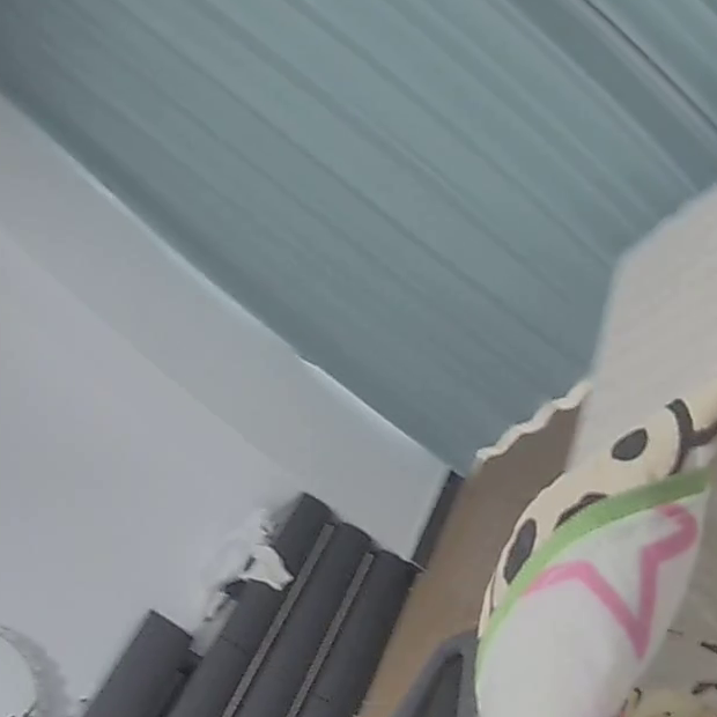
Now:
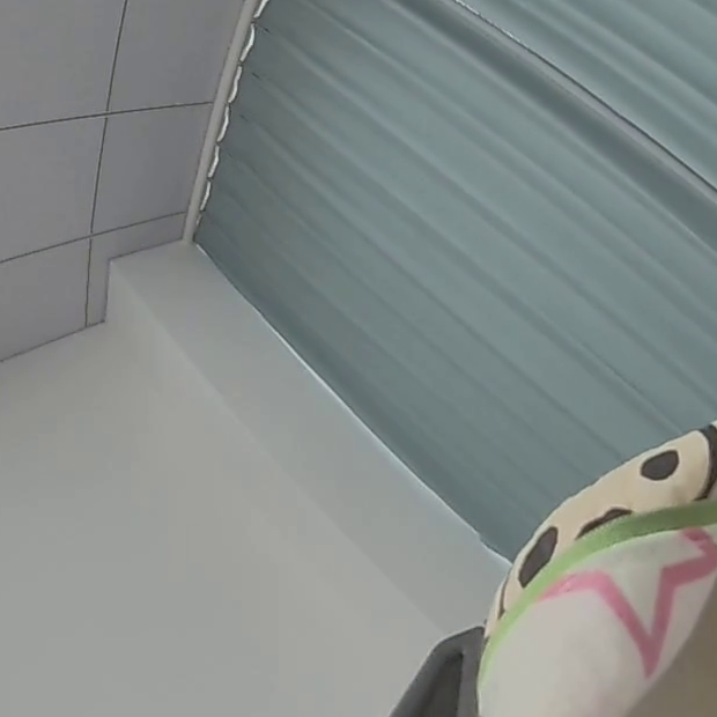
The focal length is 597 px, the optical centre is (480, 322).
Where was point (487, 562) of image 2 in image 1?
[300, 372]
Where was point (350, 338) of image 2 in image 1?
[132, 139]
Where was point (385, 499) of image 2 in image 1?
[185, 314]
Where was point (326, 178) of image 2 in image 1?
out of view
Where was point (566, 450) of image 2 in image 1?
[370, 246]
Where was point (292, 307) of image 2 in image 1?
[66, 111]
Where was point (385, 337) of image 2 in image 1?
[168, 133]
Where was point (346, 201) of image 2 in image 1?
out of view
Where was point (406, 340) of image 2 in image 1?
[191, 135]
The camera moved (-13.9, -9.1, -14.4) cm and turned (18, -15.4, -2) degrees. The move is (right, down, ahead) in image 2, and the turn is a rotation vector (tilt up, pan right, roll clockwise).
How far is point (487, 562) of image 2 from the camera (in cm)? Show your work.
Same point in image 1: (300, 372)
Lens distortion: too large to triangulate
Depth ≈ 238.6 cm
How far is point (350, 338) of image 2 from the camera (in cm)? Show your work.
Same point in image 1: (132, 139)
Lens distortion: too large to triangulate
Depth ≈ 249.9 cm
